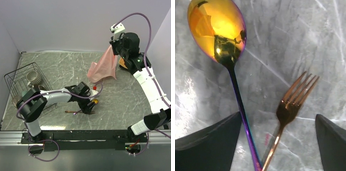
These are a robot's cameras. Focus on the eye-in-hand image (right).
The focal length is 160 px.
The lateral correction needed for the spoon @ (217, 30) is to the left.
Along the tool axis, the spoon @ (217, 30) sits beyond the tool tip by 0.9 inches.
